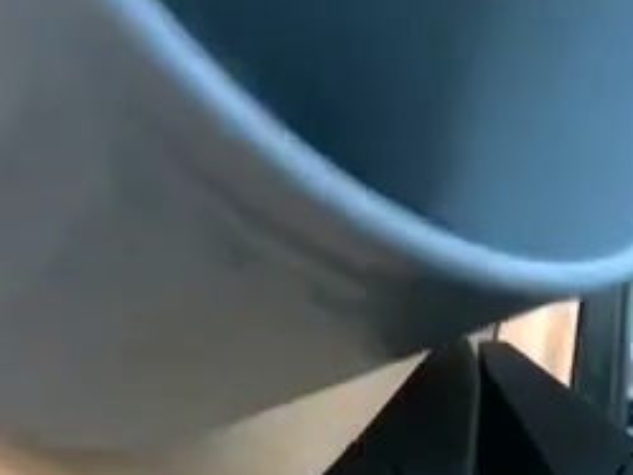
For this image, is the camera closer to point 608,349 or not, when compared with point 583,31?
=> no
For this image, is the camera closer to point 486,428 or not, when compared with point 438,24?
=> yes
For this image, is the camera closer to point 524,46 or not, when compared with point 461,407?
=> no
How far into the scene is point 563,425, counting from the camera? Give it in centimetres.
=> 7.6 centimeters
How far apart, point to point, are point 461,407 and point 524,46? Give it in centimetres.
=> 6.1 centimeters
